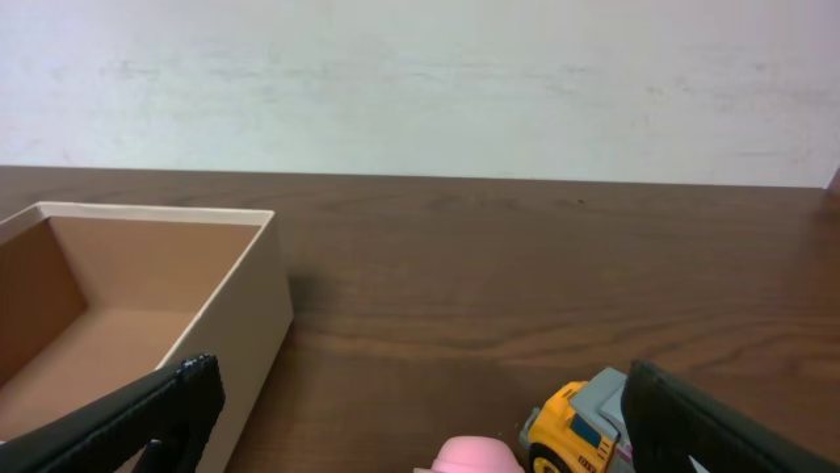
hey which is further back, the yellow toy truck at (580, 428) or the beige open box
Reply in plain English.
Probably the beige open box.
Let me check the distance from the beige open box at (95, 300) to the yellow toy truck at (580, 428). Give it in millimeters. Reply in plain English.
About 389 millimeters, straight-line.
